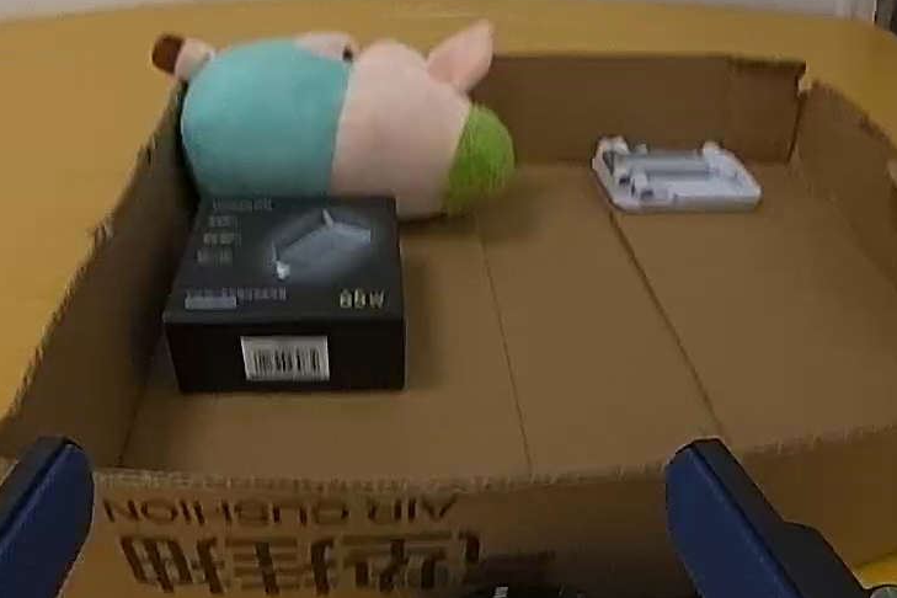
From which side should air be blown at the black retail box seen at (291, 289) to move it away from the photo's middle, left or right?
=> right
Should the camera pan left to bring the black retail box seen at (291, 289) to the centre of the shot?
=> yes
